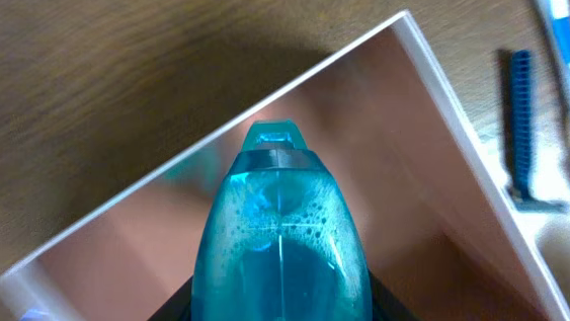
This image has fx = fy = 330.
[INFO] lens-to-point (x=521, y=175) distance (cm): 24.0
[INFO] distance camera to point (x=318, y=3) (cm): 21.8
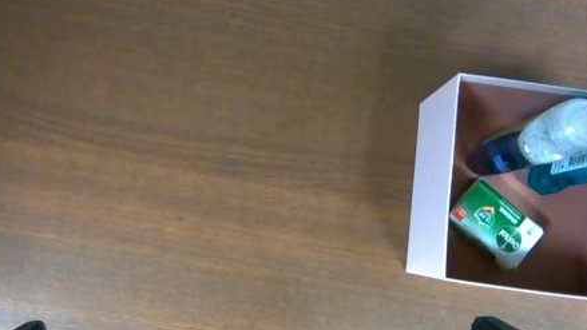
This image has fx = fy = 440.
[INFO] lens-to-point (x=518, y=249) distance (cm): 45.9
[INFO] distance camera to point (x=38, y=63) (cm): 47.6
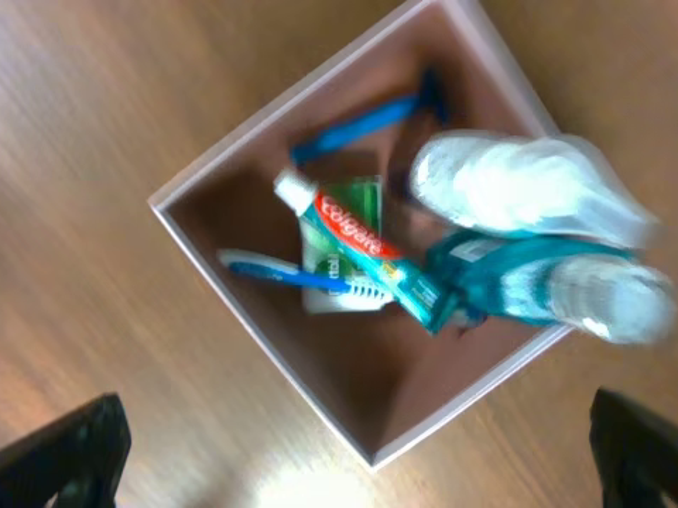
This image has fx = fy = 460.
[INFO] lens-to-point (x=459, y=323) distance (cm): 33.0
[INFO] distance camera to point (x=545, y=76) (cm): 32.7
